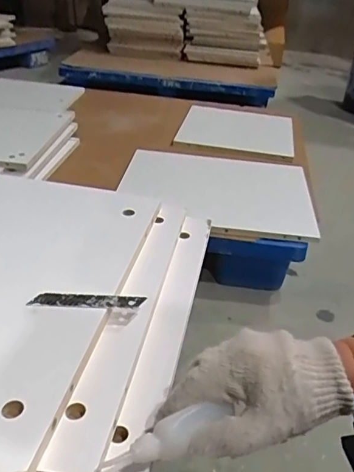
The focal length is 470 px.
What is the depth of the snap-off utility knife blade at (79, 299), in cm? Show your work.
Edge pixels: (32, 299), (143, 302)
True size ≈ 10.0 cm
Size in pixels = √((143 - 32)² + (302 - 299)²) = 111 px
Distance from the camera = focal length · true size / size in pixels = 470 · 10.0 / 111 = 42.3 cm
